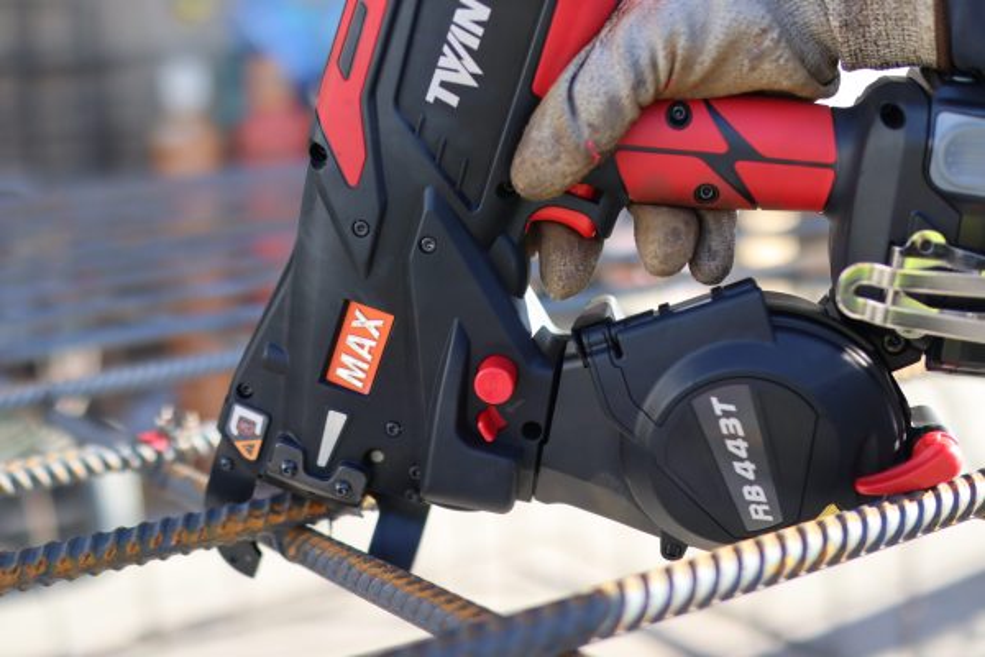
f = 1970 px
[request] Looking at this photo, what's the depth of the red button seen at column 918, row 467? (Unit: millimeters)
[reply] Close to 834 mm.
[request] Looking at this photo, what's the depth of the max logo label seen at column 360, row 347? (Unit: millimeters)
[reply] Close to 919 mm.
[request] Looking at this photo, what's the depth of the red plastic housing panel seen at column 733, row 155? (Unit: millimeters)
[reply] Close to 869 mm.
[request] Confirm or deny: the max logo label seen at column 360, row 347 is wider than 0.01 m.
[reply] yes
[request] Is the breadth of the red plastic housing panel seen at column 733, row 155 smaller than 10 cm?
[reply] yes
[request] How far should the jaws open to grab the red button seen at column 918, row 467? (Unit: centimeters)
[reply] Probably around 1.8 cm.
